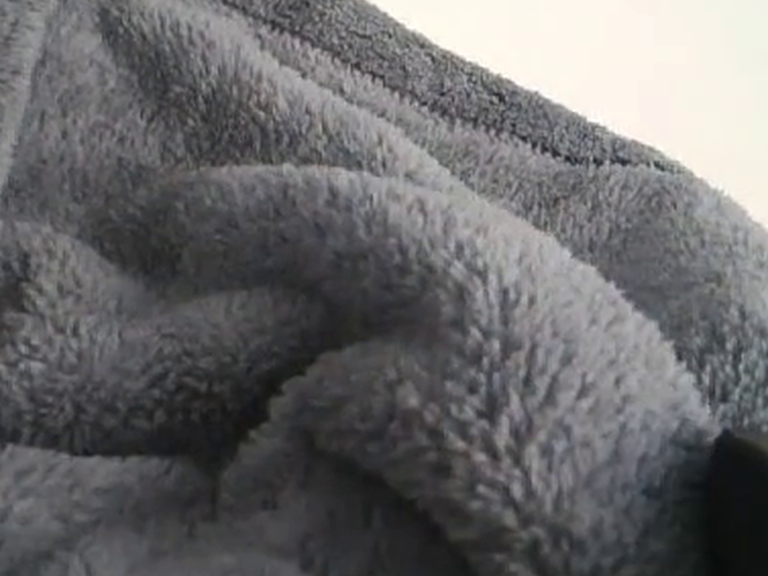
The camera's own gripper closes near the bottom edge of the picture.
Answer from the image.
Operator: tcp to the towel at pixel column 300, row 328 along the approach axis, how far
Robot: Roughly 40 mm.
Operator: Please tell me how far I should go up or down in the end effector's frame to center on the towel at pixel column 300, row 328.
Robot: About 11 mm up.
